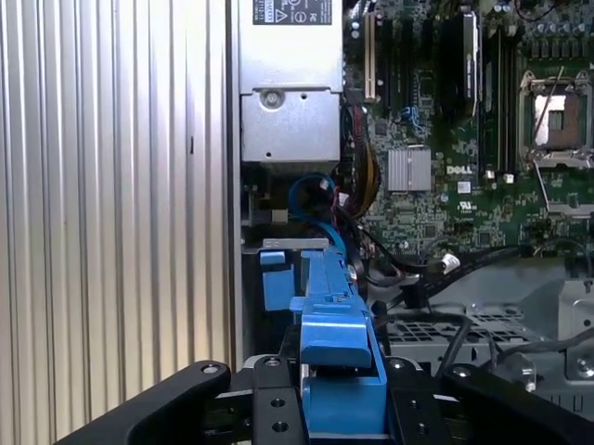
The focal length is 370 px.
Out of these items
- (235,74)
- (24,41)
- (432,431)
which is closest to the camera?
(432,431)

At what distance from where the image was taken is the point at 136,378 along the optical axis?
40.4 centimetres

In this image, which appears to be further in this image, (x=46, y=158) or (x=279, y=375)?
(x=46, y=158)

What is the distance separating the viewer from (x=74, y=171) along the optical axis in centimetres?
39.6

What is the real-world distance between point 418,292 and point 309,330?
11.02 inches

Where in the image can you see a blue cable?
(311, 195)

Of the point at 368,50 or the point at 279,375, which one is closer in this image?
the point at 279,375

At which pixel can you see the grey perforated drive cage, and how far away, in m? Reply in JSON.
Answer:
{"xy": [445, 328], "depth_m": 0.347}

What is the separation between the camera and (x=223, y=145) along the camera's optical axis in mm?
395

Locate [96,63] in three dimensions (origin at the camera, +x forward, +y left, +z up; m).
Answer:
(0.392, 0.217, 0.176)

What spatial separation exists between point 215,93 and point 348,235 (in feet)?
0.718

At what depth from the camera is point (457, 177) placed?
0.376m

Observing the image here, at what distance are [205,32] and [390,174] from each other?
0.250m

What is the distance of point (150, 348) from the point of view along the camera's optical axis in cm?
40.2

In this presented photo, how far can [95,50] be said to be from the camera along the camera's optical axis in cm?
39.1

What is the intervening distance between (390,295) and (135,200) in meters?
0.291

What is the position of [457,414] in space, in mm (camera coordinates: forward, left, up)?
(104, -45, -54)

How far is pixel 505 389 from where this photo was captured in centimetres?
9.8

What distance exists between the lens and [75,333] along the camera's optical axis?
40.1cm

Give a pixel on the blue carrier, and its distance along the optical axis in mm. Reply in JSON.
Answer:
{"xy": [334, 352], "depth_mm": 107}
